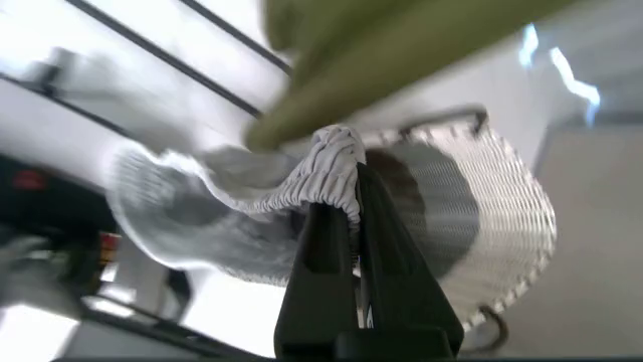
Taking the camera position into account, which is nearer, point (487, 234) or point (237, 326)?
point (487, 234)

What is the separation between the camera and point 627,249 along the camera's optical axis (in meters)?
0.851

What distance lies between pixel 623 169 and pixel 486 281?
0.723 meters

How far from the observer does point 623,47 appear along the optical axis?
3.288 ft

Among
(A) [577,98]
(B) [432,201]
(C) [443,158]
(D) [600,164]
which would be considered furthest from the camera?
(A) [577,98]

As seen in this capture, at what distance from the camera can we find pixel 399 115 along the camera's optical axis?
973 millimetres

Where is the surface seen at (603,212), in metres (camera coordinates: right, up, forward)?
(0.824, -0.095, 0.929)

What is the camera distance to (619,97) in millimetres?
1148

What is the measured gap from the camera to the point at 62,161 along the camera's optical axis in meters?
0.699

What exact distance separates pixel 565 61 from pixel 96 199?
1.464 meters

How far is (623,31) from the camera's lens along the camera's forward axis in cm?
95.5

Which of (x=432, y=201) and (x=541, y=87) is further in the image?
(x=541, y=87)

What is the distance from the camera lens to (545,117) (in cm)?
116.8

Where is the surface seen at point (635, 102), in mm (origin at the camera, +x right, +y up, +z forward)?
(1031, 254, 1046)

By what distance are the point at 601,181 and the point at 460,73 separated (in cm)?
53.3

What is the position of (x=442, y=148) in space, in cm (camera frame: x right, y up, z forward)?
(24.0, 6.2, 63.2)

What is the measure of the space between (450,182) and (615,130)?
72.9cm

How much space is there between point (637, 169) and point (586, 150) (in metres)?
0.151

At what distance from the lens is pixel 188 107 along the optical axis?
77.8cm

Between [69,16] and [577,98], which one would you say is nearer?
[69,16]

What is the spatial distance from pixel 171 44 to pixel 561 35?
3.876 feet

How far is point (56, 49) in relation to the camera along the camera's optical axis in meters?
0.688

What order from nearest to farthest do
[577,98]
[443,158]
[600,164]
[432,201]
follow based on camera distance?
[443,158]
[432,201]
[600,164]
[577,98]
